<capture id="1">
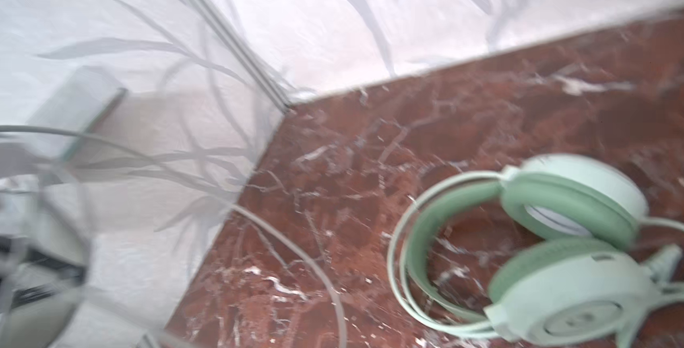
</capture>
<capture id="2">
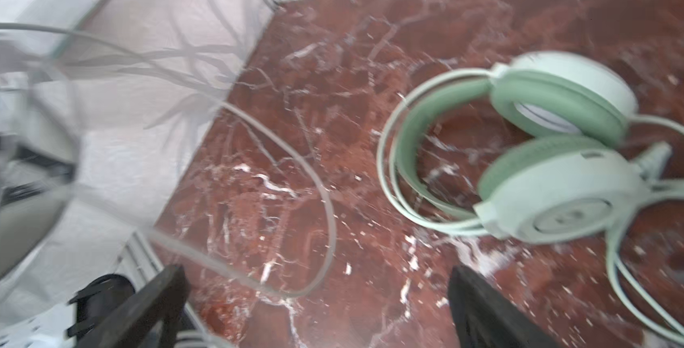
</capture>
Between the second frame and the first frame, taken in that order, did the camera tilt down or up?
Up.
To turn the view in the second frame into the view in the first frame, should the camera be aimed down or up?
Up.
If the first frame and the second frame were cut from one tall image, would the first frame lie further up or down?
Up.
